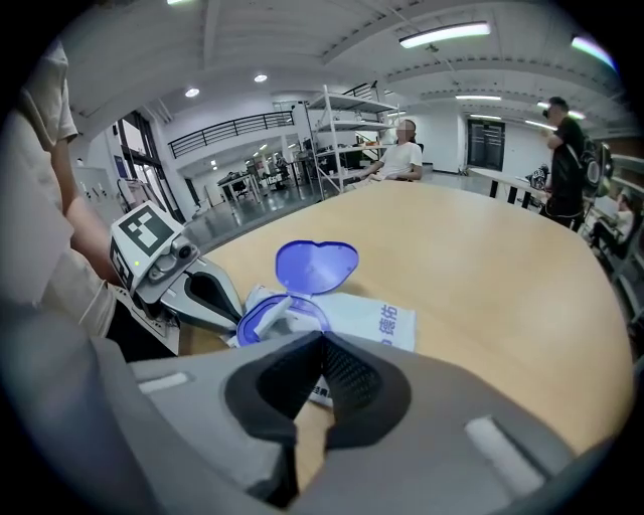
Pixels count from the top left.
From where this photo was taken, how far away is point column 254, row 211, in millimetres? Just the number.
2912
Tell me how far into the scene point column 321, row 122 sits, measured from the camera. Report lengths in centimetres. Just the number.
196.9
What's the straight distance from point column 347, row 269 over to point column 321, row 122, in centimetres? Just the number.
282.0
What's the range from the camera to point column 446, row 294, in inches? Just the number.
6.9
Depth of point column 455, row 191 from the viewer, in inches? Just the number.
19.6
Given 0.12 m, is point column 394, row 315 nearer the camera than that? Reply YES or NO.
NO
